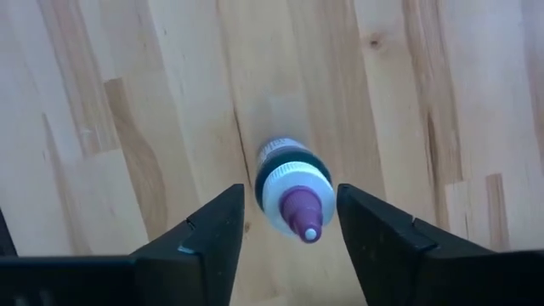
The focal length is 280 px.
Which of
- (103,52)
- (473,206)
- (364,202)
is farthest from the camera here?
(473,206)

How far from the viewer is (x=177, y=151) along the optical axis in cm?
19.1

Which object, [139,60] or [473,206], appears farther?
[473,206]

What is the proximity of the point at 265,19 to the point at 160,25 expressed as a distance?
0.070 meters

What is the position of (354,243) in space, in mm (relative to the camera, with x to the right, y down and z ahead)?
(29, 31, 95)

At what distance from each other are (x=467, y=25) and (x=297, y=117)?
0.440 feet

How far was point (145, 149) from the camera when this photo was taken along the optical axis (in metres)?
0.191

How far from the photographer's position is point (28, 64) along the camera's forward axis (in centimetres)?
18.2

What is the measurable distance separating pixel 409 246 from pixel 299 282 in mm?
160

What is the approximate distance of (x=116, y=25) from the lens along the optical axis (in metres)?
0.180

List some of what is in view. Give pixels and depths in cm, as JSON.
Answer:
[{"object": "purple-tipped bottle", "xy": [292, 195], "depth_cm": 9.8}]

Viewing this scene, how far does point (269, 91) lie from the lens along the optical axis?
0.189 metres

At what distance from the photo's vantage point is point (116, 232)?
0.649ft

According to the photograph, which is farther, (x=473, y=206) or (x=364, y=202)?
(x=473, y=206)

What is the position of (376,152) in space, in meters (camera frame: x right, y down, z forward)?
(0.076, 0.000, 0.197)

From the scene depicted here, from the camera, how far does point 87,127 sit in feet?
0.616

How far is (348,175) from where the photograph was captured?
0.651 feet
